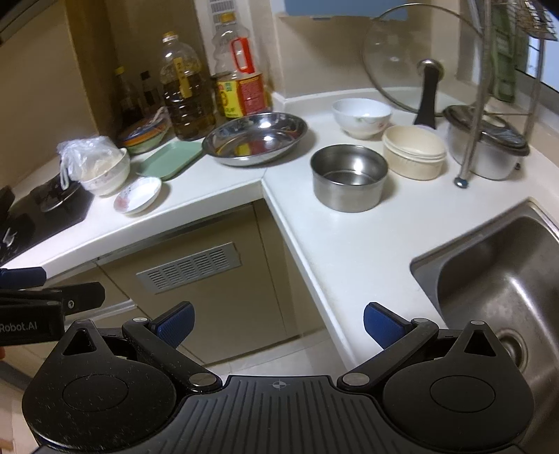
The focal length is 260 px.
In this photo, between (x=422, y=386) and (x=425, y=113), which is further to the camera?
(x=425, y=113)

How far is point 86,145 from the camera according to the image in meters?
0.428

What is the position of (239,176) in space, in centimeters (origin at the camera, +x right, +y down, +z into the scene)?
(-6.4, -11.1, 43.9)

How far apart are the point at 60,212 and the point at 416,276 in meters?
0.740

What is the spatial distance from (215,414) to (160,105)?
0.858m

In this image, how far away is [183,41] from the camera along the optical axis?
23.91 inches

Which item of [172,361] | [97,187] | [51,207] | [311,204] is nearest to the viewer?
[172,361]

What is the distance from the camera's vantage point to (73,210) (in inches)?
18.65

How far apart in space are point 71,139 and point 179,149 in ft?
0.920

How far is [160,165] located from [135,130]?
0.503ft

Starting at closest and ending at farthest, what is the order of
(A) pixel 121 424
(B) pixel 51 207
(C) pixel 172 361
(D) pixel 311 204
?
(A) pixel 121 424, (C) pixel 172 361, (D) pixel 311 204, (B) pixel 51 207

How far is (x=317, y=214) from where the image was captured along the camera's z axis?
1.156 ft

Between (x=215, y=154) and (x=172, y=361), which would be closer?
(x=172, y=361)

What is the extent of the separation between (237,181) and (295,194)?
4.21 inches

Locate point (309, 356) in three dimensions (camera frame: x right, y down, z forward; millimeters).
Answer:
(122, 425, 905)

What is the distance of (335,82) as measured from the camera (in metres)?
0.539

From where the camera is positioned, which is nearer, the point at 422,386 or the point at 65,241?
the point at 422,386

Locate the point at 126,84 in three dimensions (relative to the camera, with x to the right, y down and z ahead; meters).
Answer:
(-0.446, -0.466, 0.585)

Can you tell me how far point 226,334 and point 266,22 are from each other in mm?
881

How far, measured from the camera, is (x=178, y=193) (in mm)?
435

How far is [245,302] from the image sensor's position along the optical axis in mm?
701

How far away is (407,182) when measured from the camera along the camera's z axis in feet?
1.242

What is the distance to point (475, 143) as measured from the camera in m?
0.299
